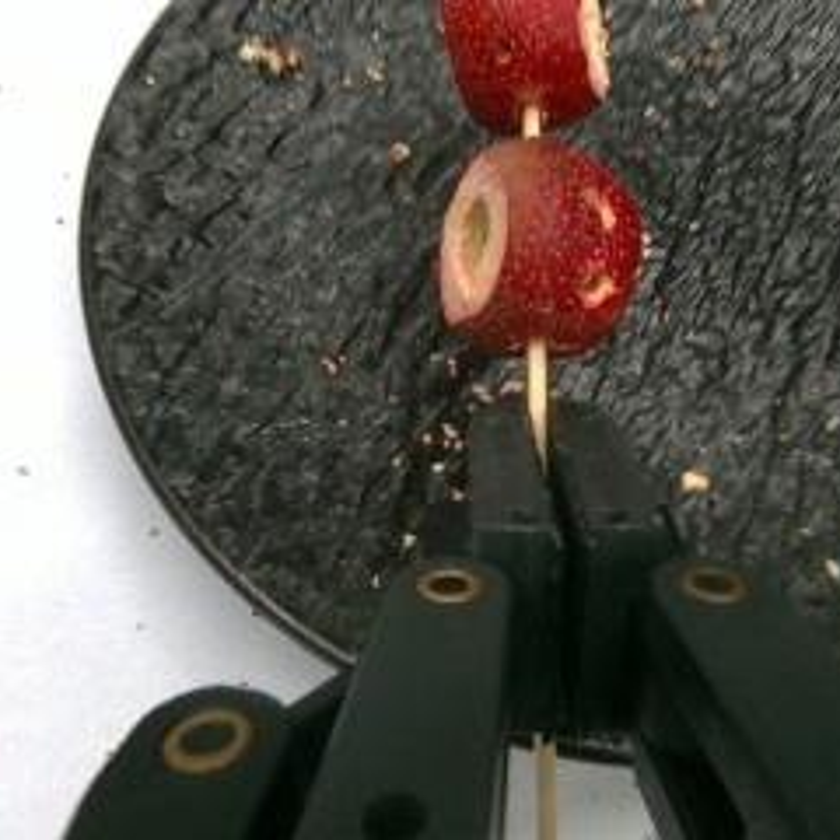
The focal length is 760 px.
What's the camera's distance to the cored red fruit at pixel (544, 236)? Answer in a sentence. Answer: The distance between the lens and the cored red fruit at pixel (544, 236) is 9.1 cm.
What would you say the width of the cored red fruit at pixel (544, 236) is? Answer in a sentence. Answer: The cored red fruit at pixel (544, 236) measures 2.6 cm across.
